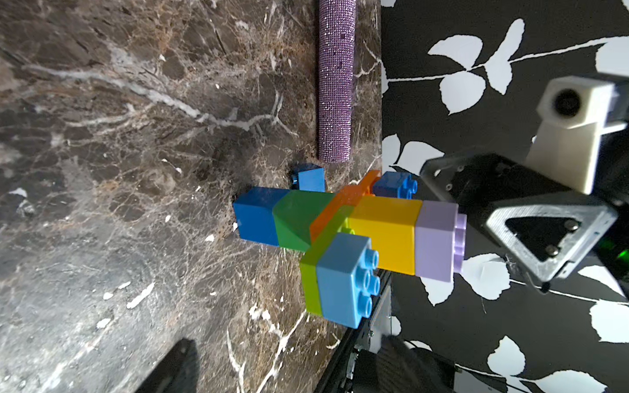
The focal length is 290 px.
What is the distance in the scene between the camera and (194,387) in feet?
0.306

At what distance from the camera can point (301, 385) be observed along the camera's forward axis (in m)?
0.368

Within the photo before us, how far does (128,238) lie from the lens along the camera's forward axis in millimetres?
156

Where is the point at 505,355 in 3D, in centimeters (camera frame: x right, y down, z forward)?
(41.9, 33.1, 72.6)

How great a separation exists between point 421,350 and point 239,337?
337 mm

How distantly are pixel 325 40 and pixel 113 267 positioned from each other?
290mm

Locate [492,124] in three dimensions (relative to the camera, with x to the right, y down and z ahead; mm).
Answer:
(346, -135, 617)

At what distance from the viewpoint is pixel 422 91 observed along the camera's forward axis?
65.2 cm

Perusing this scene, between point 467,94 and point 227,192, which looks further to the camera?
point 467,94

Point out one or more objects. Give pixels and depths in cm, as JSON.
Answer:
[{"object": "light blue block", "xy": [349, 235], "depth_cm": 17.2}, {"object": "glittery pink microphone", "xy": [335, 62], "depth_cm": 32.5}]

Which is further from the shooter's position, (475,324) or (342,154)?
(475,324)

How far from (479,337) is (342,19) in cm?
72.7

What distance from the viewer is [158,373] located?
0.075 m

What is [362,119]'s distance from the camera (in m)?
0.512

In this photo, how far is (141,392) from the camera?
0.069 metres

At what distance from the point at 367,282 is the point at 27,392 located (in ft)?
0.526

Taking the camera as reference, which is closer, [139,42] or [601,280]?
[139,42]

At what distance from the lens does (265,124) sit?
0.865ft
